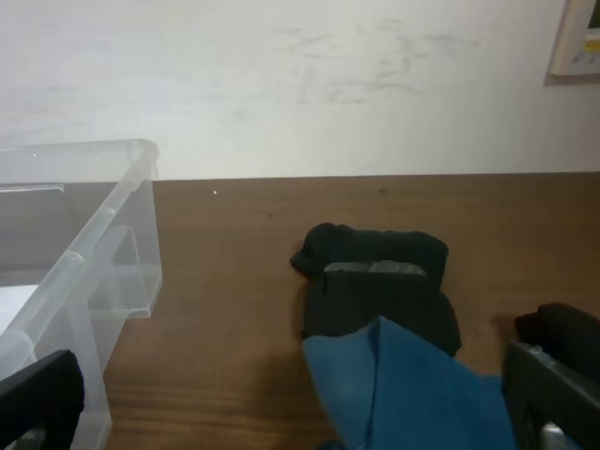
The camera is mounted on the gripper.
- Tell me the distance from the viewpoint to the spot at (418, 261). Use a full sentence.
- In camera coordinates, the spot at (418, 261) has a depth of 38.4 centimeters.
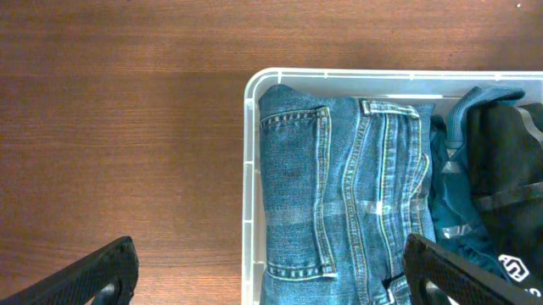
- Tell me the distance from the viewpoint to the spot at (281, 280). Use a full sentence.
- In camera coordinates, the spot at (281, 280) has a depth of 22.2 centimeters.
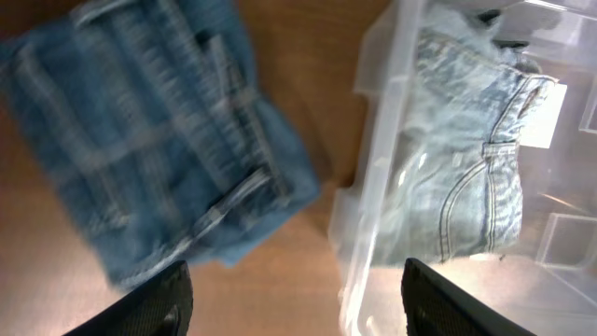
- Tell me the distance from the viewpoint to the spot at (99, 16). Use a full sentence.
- In camera coordinates, the spot at (99, 16) has a depth of 22.2 centimeters.
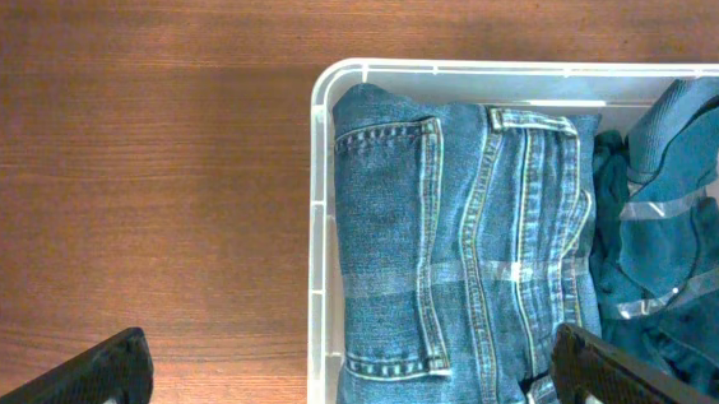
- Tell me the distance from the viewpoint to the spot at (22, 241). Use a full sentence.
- In camera coordinates, the spot at (22, 241) has a depth of 37.0 centimeters.
